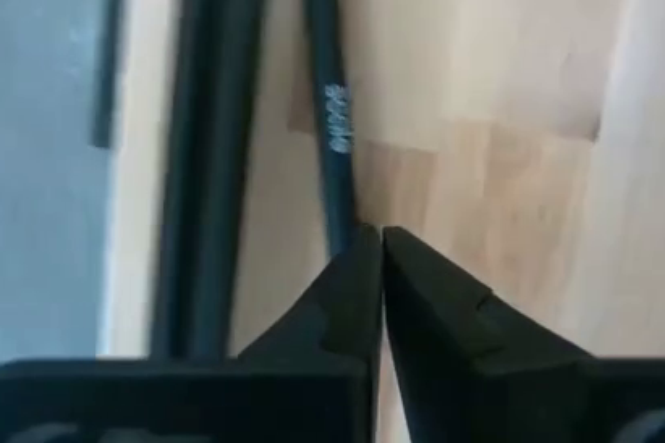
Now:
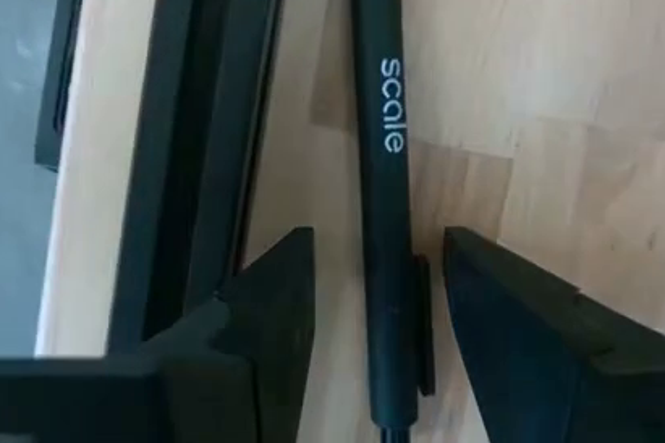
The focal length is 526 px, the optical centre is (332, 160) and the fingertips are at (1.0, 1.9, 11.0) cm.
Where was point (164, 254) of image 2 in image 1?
[185, 231]
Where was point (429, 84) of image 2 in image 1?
[371, 90]
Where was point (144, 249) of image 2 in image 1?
[173, 228]
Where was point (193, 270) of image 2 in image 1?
[205, 241]
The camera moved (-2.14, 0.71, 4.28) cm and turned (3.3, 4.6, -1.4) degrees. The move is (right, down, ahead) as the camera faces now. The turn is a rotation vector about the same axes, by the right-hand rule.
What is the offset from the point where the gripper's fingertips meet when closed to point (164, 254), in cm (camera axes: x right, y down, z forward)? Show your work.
Same point in image 1: (185, 231)
Lens distortion: small
Without the rotation = (185, 231) rotated by (-3.3, -4.6, 1.4) degrees = (135, 260)
Disparity in x = 135 - 164 = -29 px
Pixels from centre = 135 - 332 = -197 px
Depth = (focal length × move right - pixels from centre × move ahead) / disparity = (526 × (-2.14) - (-197) × 4.28) / (-29) = (-1125.64 - (-843.16)) / (-29) = -282.48 / (-29) = 9.7 cm
Right of the camera = (x - centre x) × depth / focal length = (164 - 332) × 9.7 / 526 = -3.1 cm
Down from the camera = (y - centre y) × depth / focal length = (254 - 160) × 9.7 / 526 = 1.7 cm
Offset = (right, down, depth) - fingertips = (-3.1, 1.7, 9.7) - (1.0, 1.9, 11.0) = (-4.1, -0.2, -1.3) cm
Between the fingers? maybe
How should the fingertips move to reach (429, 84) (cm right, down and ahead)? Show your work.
Same point in image 1: (371, 90)
Lens distortion: small
Without the rotation = (371, 90) rotated by (-3.3, -4.6, 1.4) degrees = (330, 121)
Disparity in x = 330 - 429 = -99 px
Pixels from centre = 330 - 332 = -2 px
Depth = (focal length × move right - pixels from centre × move ahead) / disparity = (526 × (-2.14) - (-2) × 4.28) / (-99) = (-1125.64 - (-8.56)) / (-99) = -1117.08 / (-99) = 11.3 cm
Right of the camera = (x - centre x) × depth / focal length = (429 - 332) × 11.3 / 526 = 2.1 cm
Down from the camera = (y - centre y) × depth / focal length = (84 - 160) × 11.3 / 526 = -1.6 cm
Offset = (right, down, depth) - fingertips = (2.1, -1.6, 11.3) - (1.0, 1.9, 11.0) = (1.1, -3.5, 0.3) cm
Between the fingers? no
